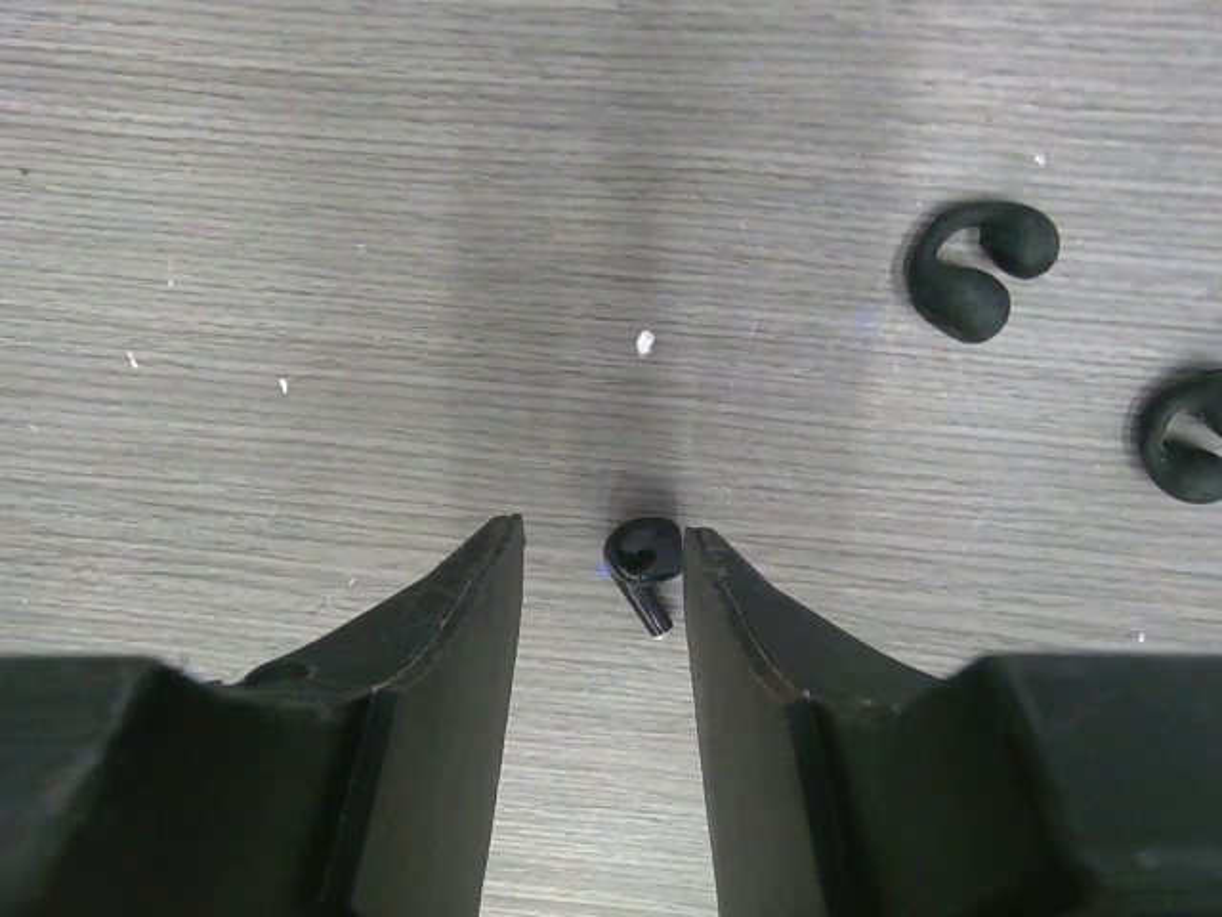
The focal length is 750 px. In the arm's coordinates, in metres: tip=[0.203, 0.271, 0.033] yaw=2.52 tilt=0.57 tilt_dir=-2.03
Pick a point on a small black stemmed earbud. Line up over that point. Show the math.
Small black stemmed earbud: at (644, 566)
Spot straight below the gripper: (610, 510)
Offset right in the picture: about 0.008 m
Offset up in the picture: about -0.010 m
Picture right, in the arm's axes = (cos(yaw), sin(yaw)) = (cos(2.52), sin(2.52)) = (-0.813, 0.582)
Picture up, in the arm's axes = (-sin(yaw), cos(yaw)) = (-0.582, -0.813)
Move = offset right * picture right + offset up * picture up = 0.008 * (-0.813, 0.582) + (-0.010) * (-0.582, -0.813) = (-0.001, 0.013) m
Goal = tip + move = (0.203, 0.271) + (-0.001, 0.013) = (0.202, 0.284) m
Length of the move = sqrt((-0.001)^2 + 0.013^2) = 0.013 m
Lined up before moving (within 0.02 m)? 0.013 < 0.02, so yes
